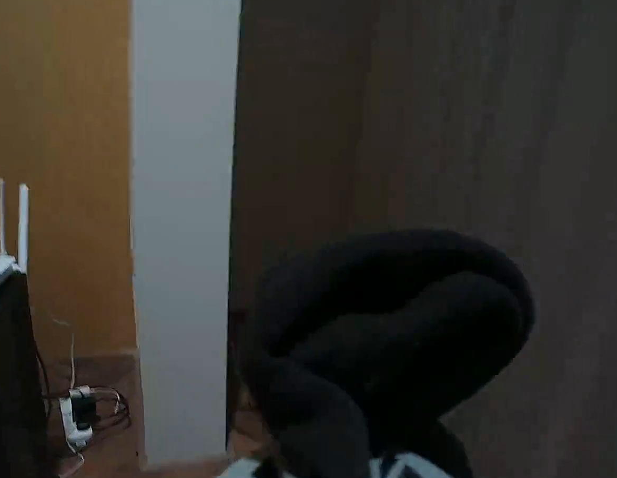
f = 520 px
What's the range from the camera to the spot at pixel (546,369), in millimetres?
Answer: 1082
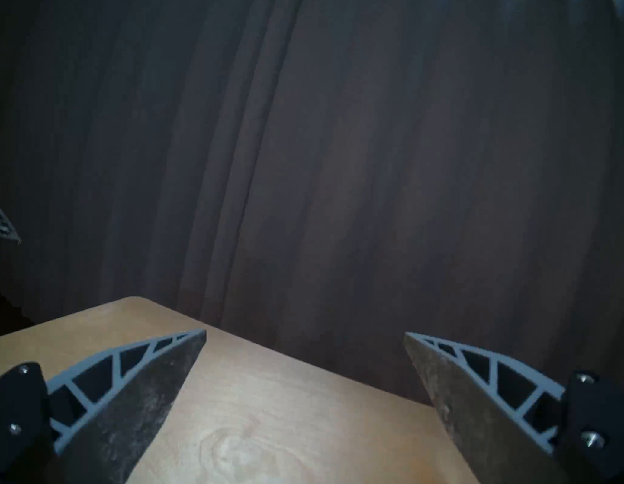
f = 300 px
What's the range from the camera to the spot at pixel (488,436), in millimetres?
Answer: 62
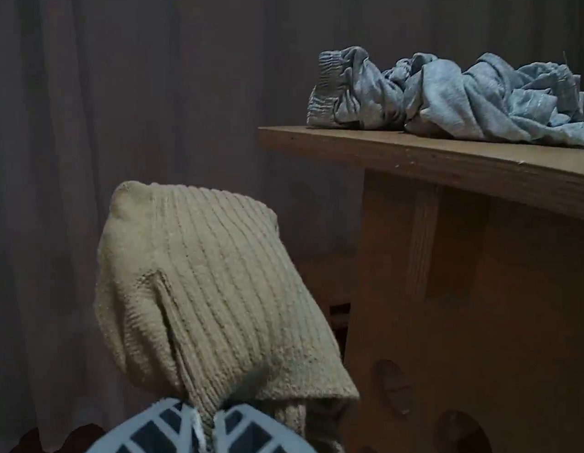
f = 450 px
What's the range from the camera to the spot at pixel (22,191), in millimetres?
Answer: 786
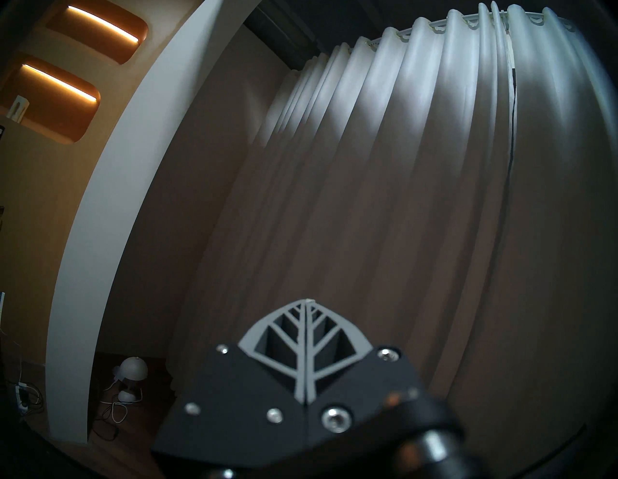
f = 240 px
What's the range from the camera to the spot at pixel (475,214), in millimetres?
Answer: 689
